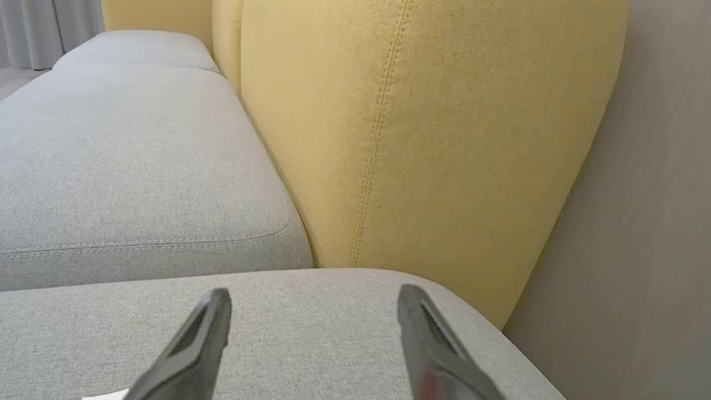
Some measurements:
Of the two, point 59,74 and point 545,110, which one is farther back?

point 59,74

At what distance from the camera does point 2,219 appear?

40.1 centimeters

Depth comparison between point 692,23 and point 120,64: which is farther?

point 120,64

